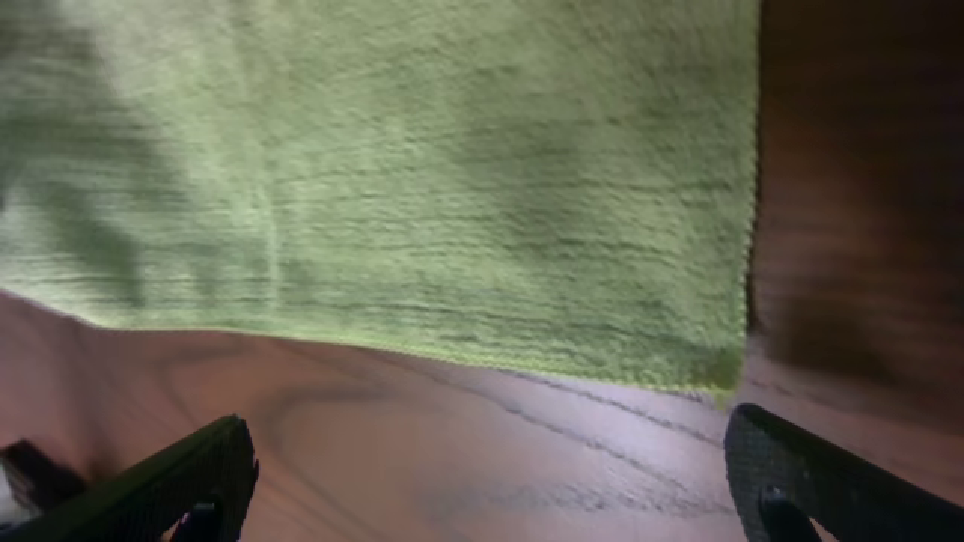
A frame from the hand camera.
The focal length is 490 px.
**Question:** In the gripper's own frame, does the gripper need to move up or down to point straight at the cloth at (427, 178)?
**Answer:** Up

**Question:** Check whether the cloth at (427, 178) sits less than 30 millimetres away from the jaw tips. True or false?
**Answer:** False

